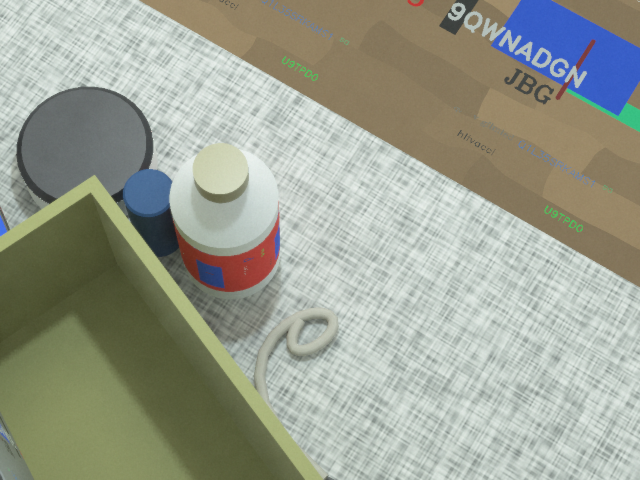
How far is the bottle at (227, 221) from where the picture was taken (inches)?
29.8 in
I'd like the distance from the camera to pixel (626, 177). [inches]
66.6 in
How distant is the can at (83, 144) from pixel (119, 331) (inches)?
4.6 in
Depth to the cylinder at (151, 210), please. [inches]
31.4 in
